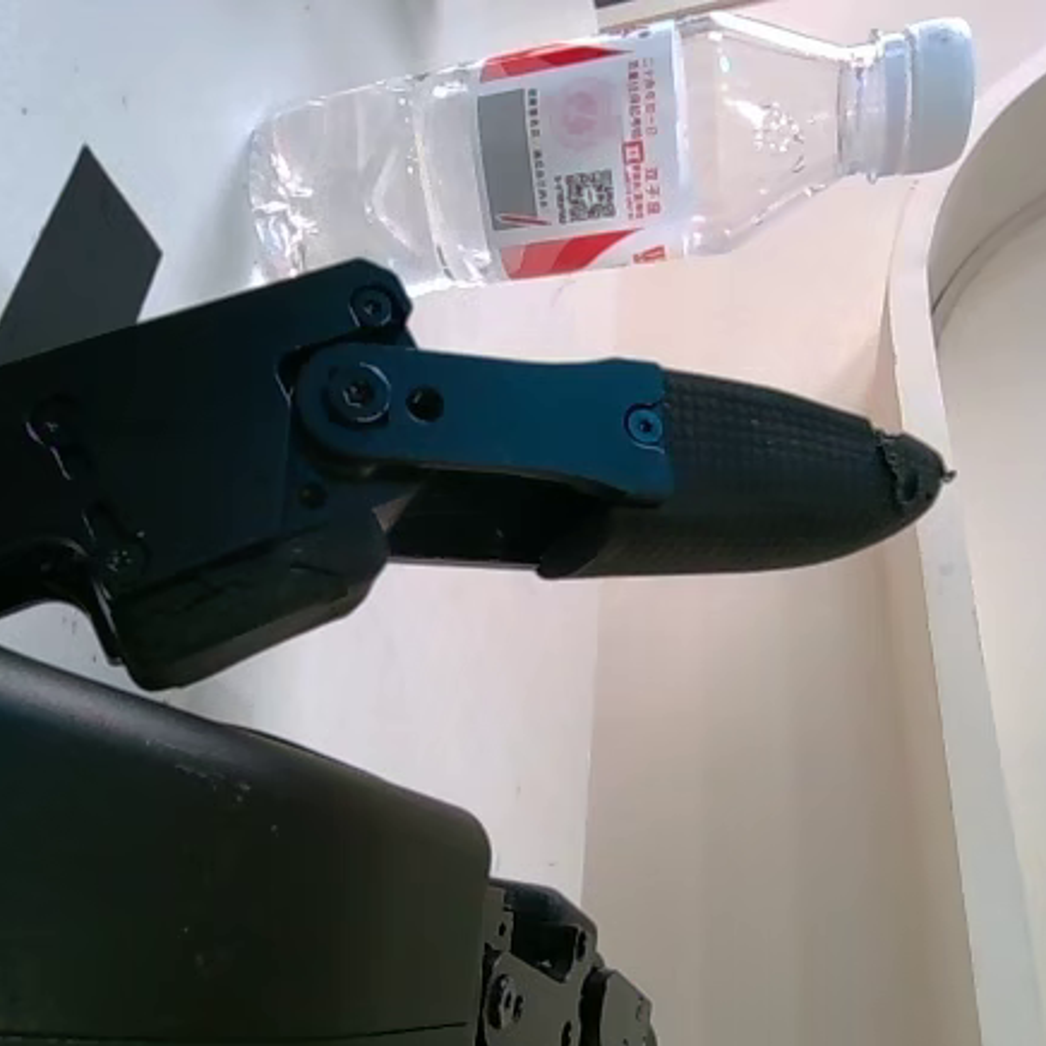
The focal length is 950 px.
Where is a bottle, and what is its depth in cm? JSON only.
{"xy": [641, 145], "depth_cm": 22.9}
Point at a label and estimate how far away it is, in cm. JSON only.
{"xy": [579, 121], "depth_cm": 23.0}
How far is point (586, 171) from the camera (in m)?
0.234
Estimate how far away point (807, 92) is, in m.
0.221
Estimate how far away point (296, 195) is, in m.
0.251
